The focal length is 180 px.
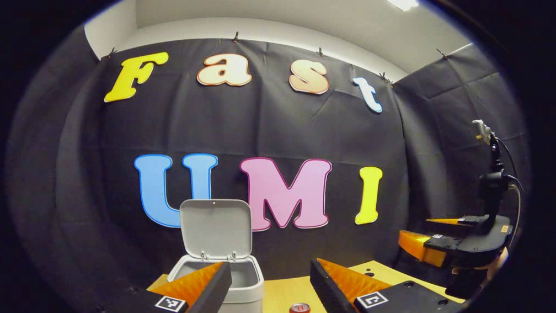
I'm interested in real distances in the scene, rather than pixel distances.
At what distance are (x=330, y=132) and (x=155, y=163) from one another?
0.720 metres

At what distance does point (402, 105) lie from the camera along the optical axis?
895mm

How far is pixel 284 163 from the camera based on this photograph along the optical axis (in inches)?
26.67

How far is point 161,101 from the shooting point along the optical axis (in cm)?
59.4

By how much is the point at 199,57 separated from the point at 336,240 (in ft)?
3.881

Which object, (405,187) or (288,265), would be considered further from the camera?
(405,187)

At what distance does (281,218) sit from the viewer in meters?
0.641

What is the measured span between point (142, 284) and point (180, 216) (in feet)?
2.164

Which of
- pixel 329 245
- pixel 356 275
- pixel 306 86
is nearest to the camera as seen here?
pixel 356 275

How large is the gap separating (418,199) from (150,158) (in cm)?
128.7

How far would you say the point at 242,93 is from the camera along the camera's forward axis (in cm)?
69.4

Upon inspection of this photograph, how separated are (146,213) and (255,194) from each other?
1.485 ft

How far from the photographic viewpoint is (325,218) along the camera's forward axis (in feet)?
2.196

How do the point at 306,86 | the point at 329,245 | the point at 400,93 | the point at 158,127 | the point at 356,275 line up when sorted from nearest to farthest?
1. the point at 356,275
2. the point at 158,127
3. the point at 329,245
4. the point at 306,86
5. the point at 400,93

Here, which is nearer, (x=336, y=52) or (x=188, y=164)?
(x=188, y=164)

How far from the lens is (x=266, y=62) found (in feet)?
2.494

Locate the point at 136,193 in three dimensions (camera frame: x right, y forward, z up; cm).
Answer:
(-55.4, 51.3, -14.4)

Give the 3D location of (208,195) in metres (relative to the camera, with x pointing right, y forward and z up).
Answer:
(-0.252, 0.584, -0.156)

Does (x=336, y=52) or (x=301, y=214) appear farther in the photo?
(x=336, y=52)

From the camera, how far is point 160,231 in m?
0.519

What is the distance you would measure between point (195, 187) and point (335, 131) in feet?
2.045

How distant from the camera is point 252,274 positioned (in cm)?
35.4

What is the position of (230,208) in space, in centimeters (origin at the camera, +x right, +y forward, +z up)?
(-12.4, 42.9, -15.2)
